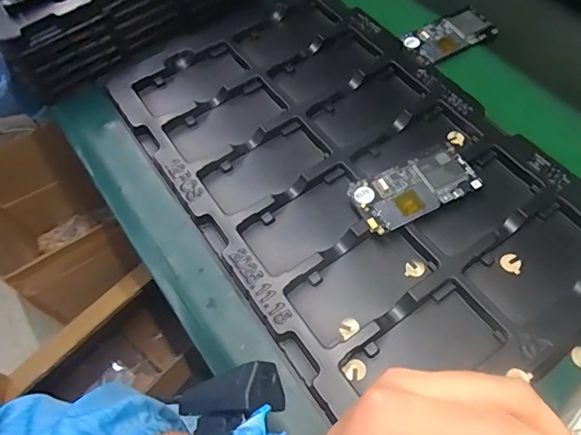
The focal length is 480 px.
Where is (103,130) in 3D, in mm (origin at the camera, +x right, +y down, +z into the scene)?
(-226, -106, 593)

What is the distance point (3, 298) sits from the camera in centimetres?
120.8

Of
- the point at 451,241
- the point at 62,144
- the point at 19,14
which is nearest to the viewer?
the point at 451,241

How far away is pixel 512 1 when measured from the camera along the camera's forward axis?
41.27 inches

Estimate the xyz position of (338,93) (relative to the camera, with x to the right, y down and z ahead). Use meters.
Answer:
(0.058, -0.148, 0.566)

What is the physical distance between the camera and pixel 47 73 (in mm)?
591

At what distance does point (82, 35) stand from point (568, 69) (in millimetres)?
1016

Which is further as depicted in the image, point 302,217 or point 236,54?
point 236,54

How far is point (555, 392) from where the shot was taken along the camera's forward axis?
0.39 meters

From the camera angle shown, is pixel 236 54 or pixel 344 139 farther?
pixel 236 54

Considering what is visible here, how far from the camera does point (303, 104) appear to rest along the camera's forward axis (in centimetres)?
56.4

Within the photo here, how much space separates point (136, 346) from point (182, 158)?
0.56m

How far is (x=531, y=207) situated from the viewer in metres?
0.46

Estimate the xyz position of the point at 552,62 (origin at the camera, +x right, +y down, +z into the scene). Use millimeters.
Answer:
(607, -360, 1064)

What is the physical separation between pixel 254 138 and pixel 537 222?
312mm

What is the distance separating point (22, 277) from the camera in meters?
0.95

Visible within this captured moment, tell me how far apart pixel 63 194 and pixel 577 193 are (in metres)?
1.17

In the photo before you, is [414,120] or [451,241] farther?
[414,120]

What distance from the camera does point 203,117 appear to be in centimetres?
57.3

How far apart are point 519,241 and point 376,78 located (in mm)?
255

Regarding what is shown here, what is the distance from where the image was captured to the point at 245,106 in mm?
575

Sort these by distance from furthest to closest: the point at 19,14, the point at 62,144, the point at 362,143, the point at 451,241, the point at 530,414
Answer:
the point at 62,144 > the point at 19,14 > the point at 362,143 > the point at 451,241 > the point at 530,414

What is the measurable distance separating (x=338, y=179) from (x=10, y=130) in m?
1.32
